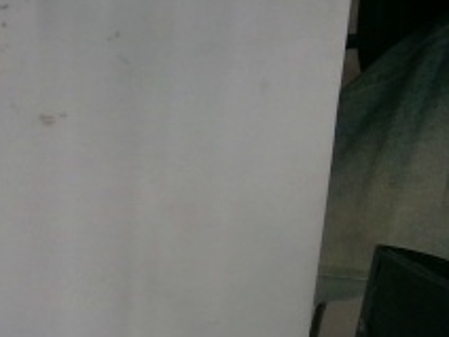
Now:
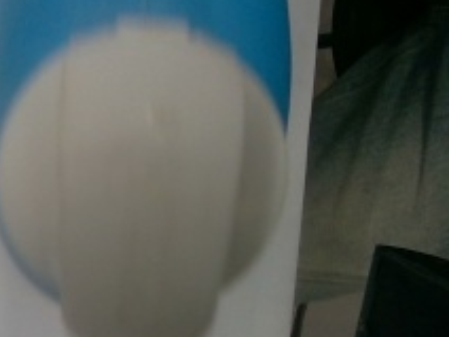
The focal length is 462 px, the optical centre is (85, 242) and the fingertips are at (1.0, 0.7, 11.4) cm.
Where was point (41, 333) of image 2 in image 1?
[49, 314]
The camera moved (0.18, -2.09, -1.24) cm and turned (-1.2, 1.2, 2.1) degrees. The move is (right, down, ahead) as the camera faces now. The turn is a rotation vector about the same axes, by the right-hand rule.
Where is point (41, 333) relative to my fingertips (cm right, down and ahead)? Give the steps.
Same point in image 1: (49, 314)
Lens distortion: small
With the camera's turn undone = (49, 314) rotated by (1.2, -1.2, -2.1) degrees = (42, 306)
Shift in y = 306 - 333 = -27 px
Pixels from centre = 306 - 242 = 64 px
Depth = (focal length * move down - pixels from centre * move ahead) / shift = (462 * (-2.09) - 64 * (-1.24)) / (-27) = (-965.58 - (-79.36)) / (-27) = -886.22 / (-27) = 32.8 cm
Right of the camera = (x - centre x) * depth / focal length = (41 - 85) * 32.8 / 462 = -3.1 cm
Down from the camera = (y - centre y) * depth / focal length = (333 - 242) * 32.8 / 462 = 6.5 cm
From the fingertips = (right, down, depth) - fingertips = (-3.1, 6.5, 32.8) - (1.0, 0.7, 11.4) = (-4.1, 5.8, 21.4) cm
Would the fingertips close on that exact spot? no
